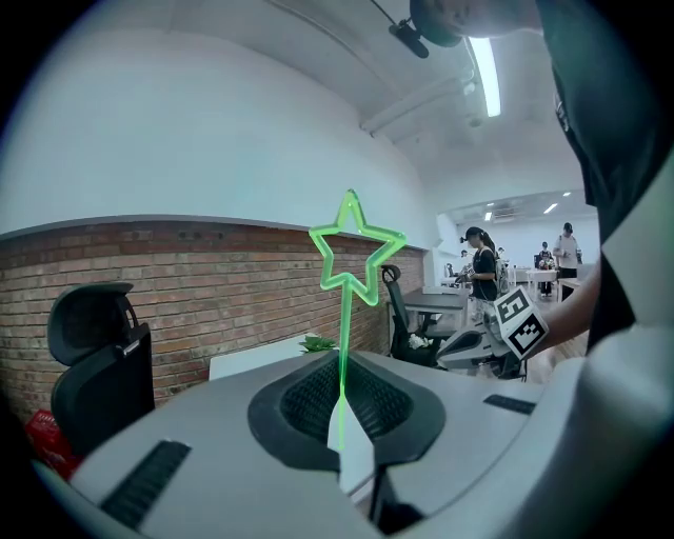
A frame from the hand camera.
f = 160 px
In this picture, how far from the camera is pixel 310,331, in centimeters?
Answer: Somewhere near 107.2 cm.
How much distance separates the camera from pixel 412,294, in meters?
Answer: Maybe 2.023 m.
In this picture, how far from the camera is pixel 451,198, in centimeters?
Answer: Looks like 233.0 cm.
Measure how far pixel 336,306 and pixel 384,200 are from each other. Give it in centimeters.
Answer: My estimate is 125.6 cm.
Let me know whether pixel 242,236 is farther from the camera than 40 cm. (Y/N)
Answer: Y
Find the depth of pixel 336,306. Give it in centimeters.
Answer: 125.7 cm or so.
